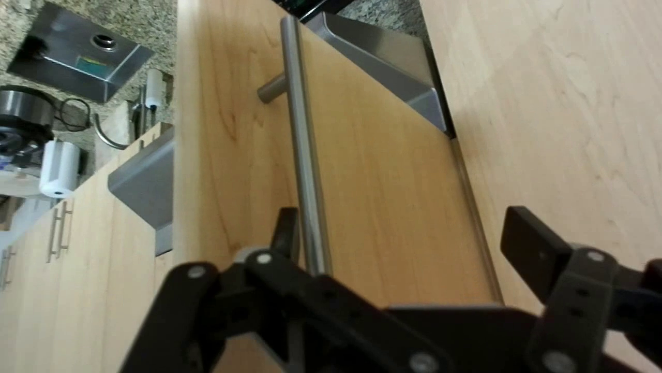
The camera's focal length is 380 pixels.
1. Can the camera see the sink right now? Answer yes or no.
yes
